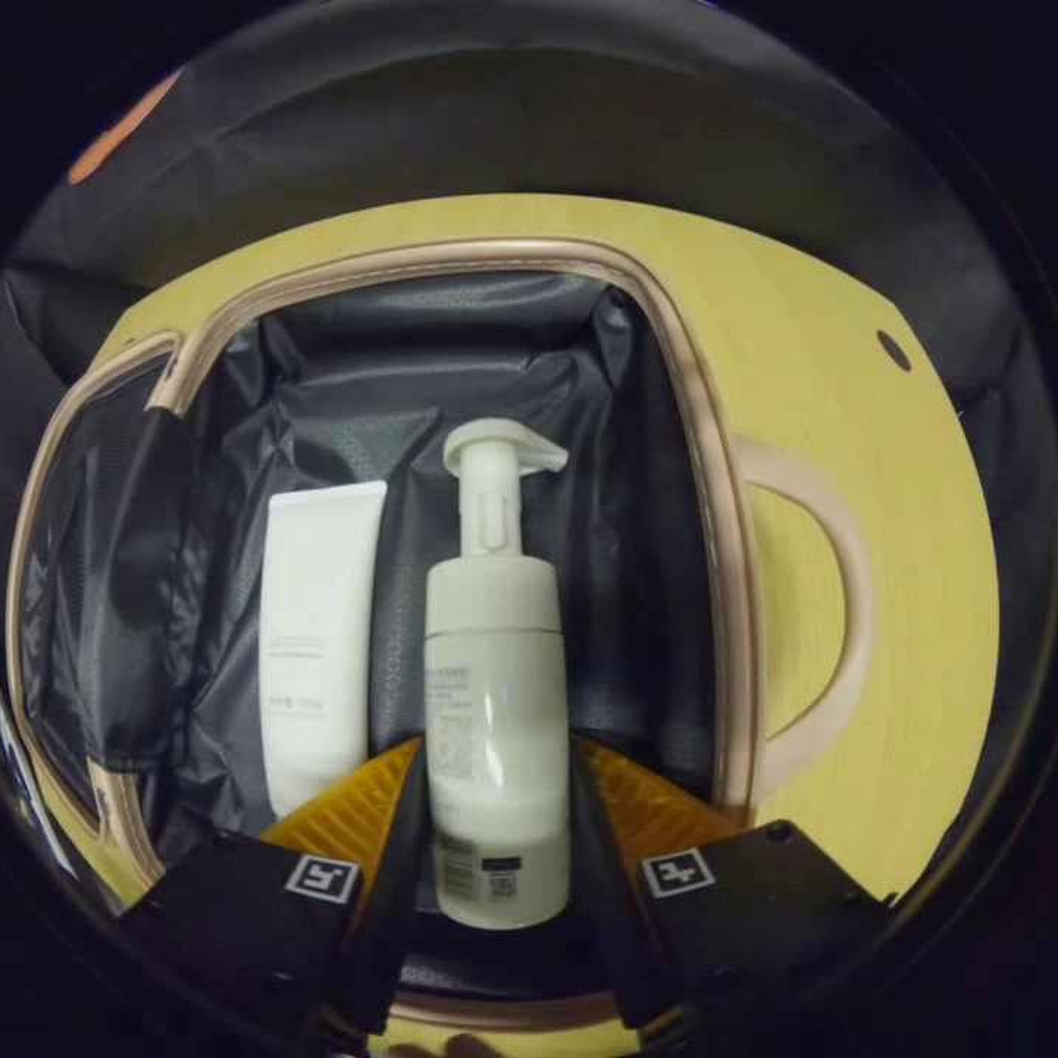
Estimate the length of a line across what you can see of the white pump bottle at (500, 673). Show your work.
True size ≈ 3.4 cm
Edges: (425, 675), (564, 673)
Size in the image = √((564 - 425)² + (675 - 673)²) = 139 px
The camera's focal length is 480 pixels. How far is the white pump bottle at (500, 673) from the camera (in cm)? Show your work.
Distance = focal length · true size / size in the image = 480 · 3.4 / 139 = 11.7 cm
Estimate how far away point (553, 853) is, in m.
0.097
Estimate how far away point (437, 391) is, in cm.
22.5
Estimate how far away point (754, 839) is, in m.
0.066
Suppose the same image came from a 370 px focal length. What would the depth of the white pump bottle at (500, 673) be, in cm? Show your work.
Distance = focal length · true size / size in the image = 370 · 3.4 / 139 = 9.1 cm
